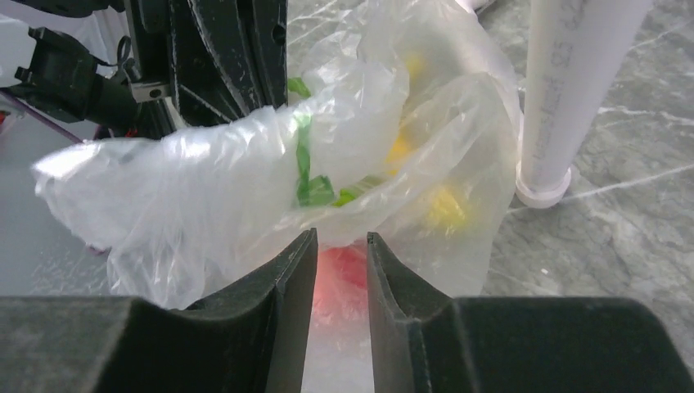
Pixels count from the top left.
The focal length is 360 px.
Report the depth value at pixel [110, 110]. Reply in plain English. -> The camera is 46cm from pixel [110, 110].
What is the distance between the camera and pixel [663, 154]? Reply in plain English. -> 24cm.
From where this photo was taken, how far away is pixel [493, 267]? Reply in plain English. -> 27cm from the camera.
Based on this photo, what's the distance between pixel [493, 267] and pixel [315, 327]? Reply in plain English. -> I get 16cm.
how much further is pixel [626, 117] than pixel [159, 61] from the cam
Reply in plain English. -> 7cm.
